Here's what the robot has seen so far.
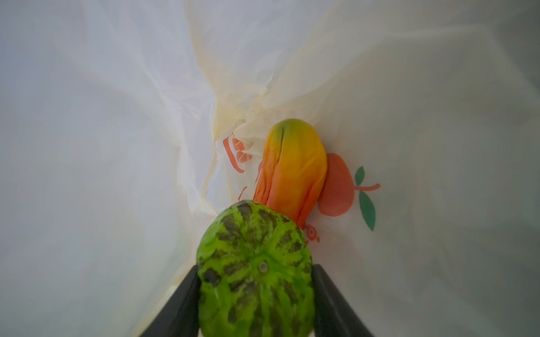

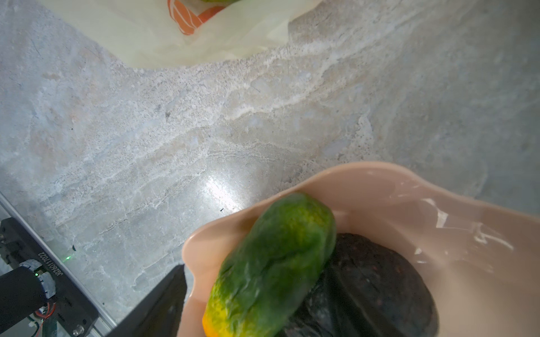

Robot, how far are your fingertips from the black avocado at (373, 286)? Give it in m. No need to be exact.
0.06 m

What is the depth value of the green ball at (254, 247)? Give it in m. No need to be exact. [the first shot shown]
0.08 m

